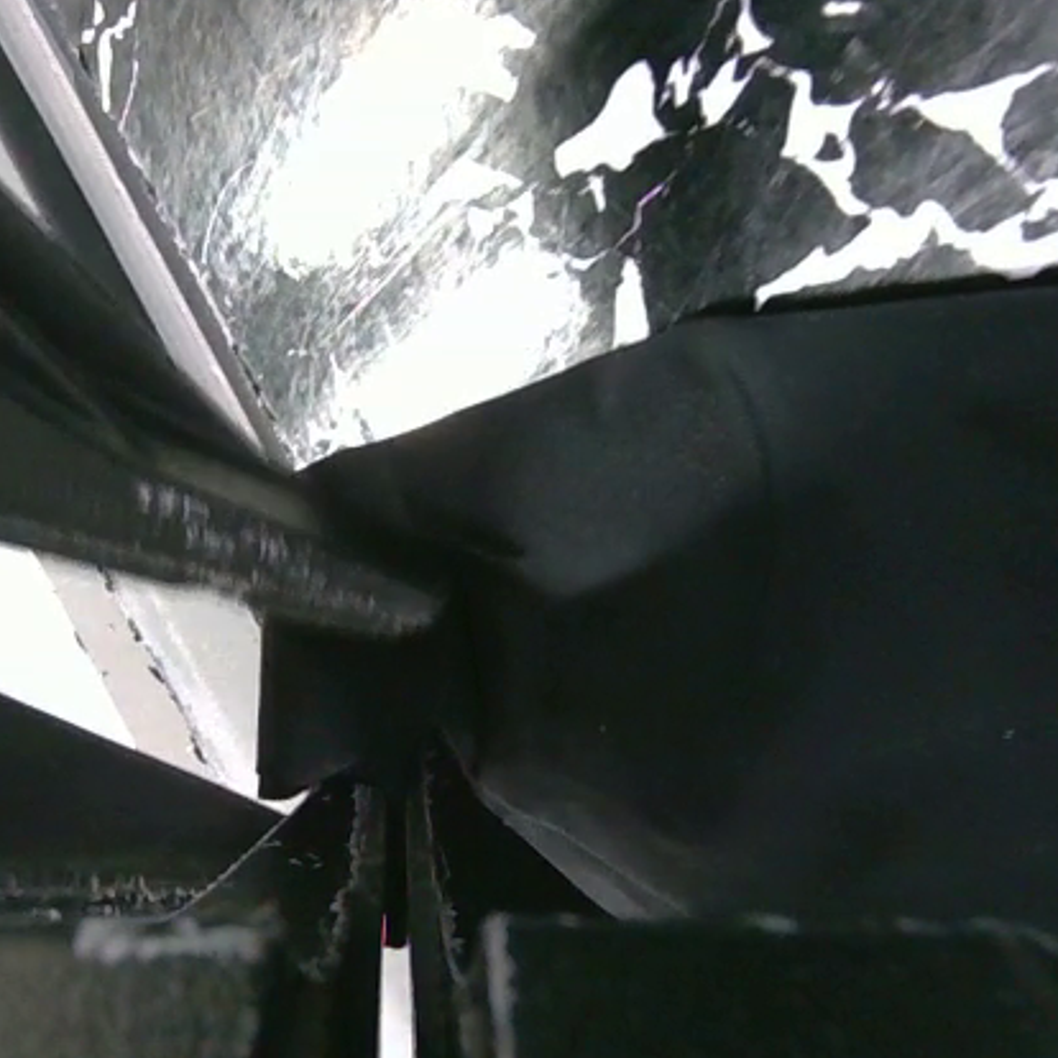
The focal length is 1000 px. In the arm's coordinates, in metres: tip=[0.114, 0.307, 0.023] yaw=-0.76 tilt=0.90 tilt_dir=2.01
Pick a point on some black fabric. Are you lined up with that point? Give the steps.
Black fabric: at (842, 596)
Where the gripper would land if lowered vertically: (465, 694)
Offset right in the picture ≈ 0.053 m
Offset up in the picture ≈ 0.045 m
Picture right, in the arm's axes = (cos(yaw), sin(yaw)) = (cos(-0.76), sin(-0.76)) = (0.725, -0.689)
Picture up, in the arm's axes = (-sin(yaw), cos(yaw)) = (0.689, 0.725)
Move = offset right × picture right + offset up × picture up = 0.053 × (0.725, -0.689) + 0.045 × (0.689, 0.725) = (0.069, -0.004) m
Goal = tip + move = (0.114, 0.307) + (0.069, -0.004) = (0.183, 0.303) m
Distance to move = √(0.069² + (-0.004)²) = 0.069 m
Lined up (within 0.02 m)? 0.069 ≥ 0.02, so no
